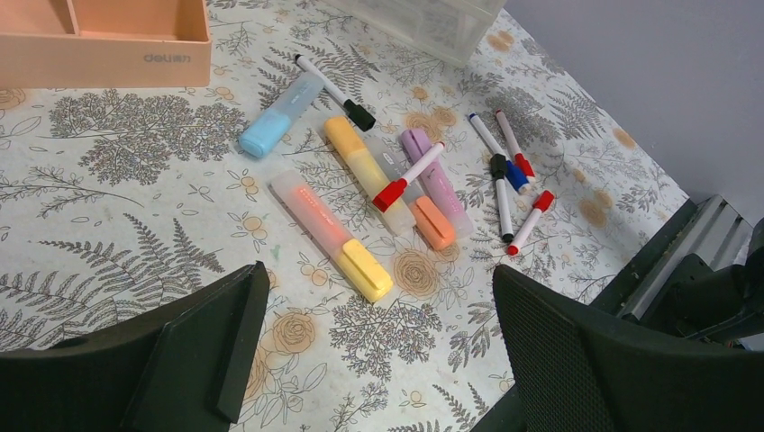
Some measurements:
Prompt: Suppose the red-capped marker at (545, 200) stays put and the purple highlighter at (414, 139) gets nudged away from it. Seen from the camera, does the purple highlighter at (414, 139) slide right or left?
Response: left

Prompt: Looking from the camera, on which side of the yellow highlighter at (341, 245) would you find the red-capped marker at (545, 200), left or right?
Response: right

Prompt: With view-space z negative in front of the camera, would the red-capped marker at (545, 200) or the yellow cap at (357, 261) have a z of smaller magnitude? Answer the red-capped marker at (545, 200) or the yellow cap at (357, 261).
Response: the yellow cap

